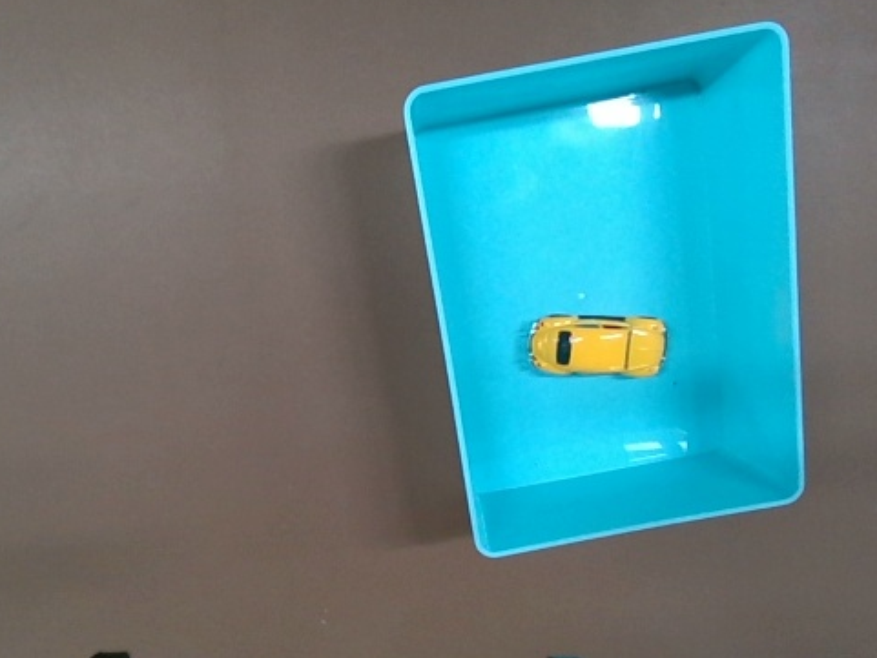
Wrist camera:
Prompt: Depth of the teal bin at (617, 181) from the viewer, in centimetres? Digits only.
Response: 55.1

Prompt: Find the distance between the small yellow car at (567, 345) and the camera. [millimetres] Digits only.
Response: 546

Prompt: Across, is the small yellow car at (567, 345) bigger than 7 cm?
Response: No.

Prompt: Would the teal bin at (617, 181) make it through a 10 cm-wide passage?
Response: No.

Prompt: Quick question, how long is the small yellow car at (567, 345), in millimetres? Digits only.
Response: 106

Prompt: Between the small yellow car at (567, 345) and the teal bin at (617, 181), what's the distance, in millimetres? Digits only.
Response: 136

